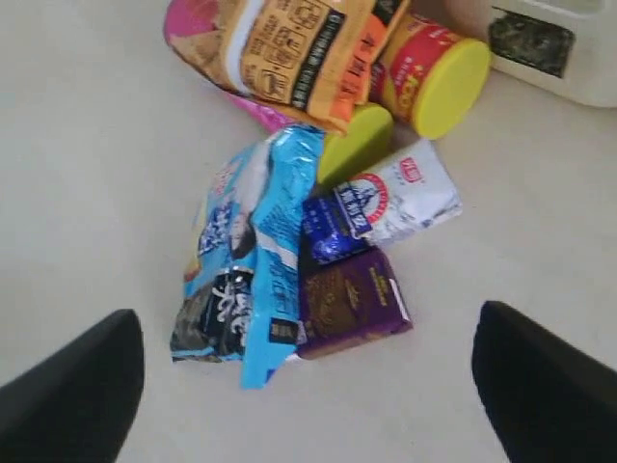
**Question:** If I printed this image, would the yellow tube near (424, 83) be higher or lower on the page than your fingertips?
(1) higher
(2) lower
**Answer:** (1) higher

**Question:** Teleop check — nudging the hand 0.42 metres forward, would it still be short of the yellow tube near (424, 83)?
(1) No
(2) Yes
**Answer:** (1) No

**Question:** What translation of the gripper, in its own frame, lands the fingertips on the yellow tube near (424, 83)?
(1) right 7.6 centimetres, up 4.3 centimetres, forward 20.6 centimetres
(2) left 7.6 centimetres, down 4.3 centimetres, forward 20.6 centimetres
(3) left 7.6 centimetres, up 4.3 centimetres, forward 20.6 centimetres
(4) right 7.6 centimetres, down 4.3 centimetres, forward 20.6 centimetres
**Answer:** (1) right 7.6 centimetres, up 4.3 centimetres, forward 20.6 centimetres

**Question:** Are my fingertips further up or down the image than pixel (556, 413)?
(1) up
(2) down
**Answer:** (1) up

